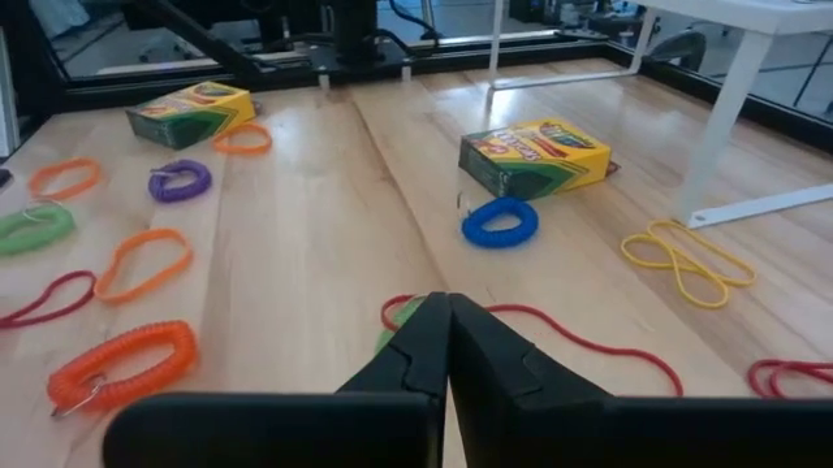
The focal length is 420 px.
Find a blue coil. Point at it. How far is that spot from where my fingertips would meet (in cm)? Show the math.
Where the fingertips would meet: at (454, 308), depth: about 10.9 cm
Blue coil: at (501, 222), depth: about 29.8 cm
Ahead = object depth - fingertip depth = 29.8 - 10.9 = 18.9 cm
Right of the fingertips: about 5.2 cm
Down from the fingertips: about -2.8 cm
Straight-line distance = sqrt(ahead^2 + right^2 + down^2) = sqrt(18.9^2 + 5.2^2 + (-2.8)^2) = 19.8 cm
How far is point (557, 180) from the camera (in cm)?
32.2
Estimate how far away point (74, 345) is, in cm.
21.7
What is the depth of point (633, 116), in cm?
45.0
